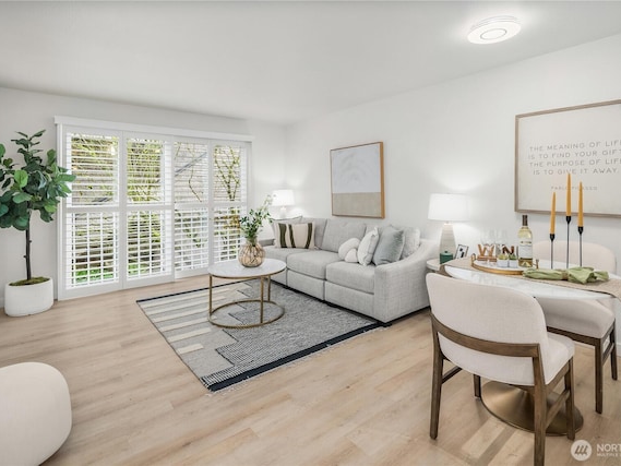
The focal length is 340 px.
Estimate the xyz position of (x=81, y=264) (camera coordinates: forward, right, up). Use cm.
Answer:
(437, -284, -39)

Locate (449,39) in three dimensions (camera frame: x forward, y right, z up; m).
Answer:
(2.69, 1.10, 1.53)

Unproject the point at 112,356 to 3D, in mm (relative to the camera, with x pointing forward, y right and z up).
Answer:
(2788, -1563, -979)

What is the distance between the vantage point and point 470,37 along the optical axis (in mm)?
2555

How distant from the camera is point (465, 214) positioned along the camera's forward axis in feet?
11.1

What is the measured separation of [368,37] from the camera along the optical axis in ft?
8.80

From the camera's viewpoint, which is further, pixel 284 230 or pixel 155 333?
pixel 284 230

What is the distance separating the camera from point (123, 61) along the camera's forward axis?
3.21 meters

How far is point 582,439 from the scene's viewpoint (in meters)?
1.74

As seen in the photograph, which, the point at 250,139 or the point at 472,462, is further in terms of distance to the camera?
the point at 250,139

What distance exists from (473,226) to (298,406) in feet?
8.46

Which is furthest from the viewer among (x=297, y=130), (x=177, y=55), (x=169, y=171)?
(x=297, y=130)

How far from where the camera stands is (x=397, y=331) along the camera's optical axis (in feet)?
10.5

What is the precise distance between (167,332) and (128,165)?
2588mm

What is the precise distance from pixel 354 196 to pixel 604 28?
3021 millimetres

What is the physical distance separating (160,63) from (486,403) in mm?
3782

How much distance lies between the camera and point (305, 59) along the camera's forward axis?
3.13 meters

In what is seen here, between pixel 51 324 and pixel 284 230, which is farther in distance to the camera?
pixel 284 230

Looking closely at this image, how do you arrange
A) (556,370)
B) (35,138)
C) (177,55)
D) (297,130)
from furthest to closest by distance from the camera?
1. (297,130)
2. (35,138)
3. (177,55)
4. (556,370)

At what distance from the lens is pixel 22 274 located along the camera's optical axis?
417 cm

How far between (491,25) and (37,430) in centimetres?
354

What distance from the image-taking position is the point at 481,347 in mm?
1508

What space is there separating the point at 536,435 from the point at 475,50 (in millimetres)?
2853
